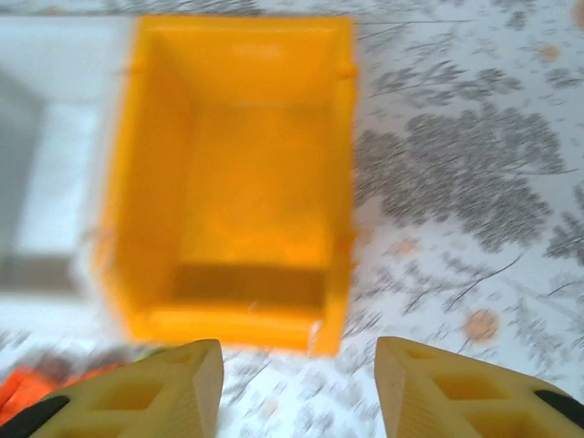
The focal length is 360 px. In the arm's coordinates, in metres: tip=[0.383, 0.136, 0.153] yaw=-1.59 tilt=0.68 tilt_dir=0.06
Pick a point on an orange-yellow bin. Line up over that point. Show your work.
Orange-yellow bin: pixel (246, 182)
Where the gripper would land: (309, 331)
Gap right in the image: about -0.043 m
Gap up in the image: about 0.097 m
Image right, in the arm's axes = (cos(yaw), sin(yaw)) = (cos(-1.59), sin(-1.59)) = (-0.019, -1.000)
Image up, in the arm's axes = (-sin(yaw), cos(yaw)) = (1.000, -0.019)
Move = gap right * image right + gap up * image up = -0.043 * (-0.019, -1.000) + 0.097 * (1.000, -0.019) = (0.098, 0.041) m
Target = tip + move = (0.383, 0.136) + (0.098, 0.041) = (0.481, 0.177) m
Distance to move = sqrt(0.098^2 + 0.041^2) = 0.106 m
Lined up before the move (within 0.02 m)? 0.106 >= 0.02, so no
